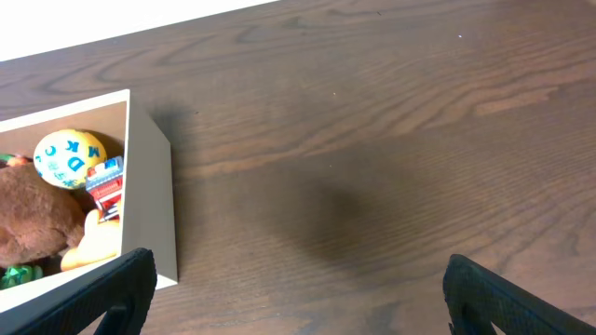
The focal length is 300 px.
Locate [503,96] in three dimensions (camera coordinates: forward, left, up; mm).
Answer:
(391, -272, 91)

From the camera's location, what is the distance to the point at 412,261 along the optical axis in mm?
297

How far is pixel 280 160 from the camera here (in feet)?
1.224

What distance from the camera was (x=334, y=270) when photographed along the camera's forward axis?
300 millimetres

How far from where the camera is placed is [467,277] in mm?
85

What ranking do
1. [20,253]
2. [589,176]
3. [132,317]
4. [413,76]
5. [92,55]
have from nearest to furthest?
[132,317]
[20,253]
[589,176]
[413,76]
[92,55]

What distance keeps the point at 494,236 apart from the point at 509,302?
279mm

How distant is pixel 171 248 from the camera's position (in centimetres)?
31.8

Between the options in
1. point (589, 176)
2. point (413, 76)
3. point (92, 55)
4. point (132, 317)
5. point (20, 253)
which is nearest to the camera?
point (132, 317)

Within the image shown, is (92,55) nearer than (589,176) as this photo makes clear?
No

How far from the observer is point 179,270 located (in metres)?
0.316

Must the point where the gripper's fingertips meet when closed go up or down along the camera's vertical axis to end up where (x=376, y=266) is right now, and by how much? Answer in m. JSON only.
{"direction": "down", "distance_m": 0.064}

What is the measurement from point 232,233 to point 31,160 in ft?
0.844

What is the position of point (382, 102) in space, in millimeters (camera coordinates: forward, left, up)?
(404, -116, 85)

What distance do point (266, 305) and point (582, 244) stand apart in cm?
31.1

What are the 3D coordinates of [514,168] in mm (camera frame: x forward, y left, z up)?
(337, -247, -3)

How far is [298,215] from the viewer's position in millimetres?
334

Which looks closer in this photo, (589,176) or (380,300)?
(380,300)

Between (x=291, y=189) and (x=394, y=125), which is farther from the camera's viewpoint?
(x=394, y=125)

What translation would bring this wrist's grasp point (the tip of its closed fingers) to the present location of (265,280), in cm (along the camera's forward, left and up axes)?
(20.6, 2.9, -7.9)

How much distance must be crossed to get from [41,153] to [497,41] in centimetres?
59.6

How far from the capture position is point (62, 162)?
0.296 metres

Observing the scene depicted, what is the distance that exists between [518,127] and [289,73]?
0.307m

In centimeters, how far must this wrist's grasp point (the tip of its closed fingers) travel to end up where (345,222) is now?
23.7

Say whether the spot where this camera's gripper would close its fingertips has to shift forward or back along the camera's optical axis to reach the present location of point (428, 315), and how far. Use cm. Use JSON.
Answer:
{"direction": "forward", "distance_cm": 17.7}

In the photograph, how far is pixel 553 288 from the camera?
0.896ft

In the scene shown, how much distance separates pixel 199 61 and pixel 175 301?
1.161 ft
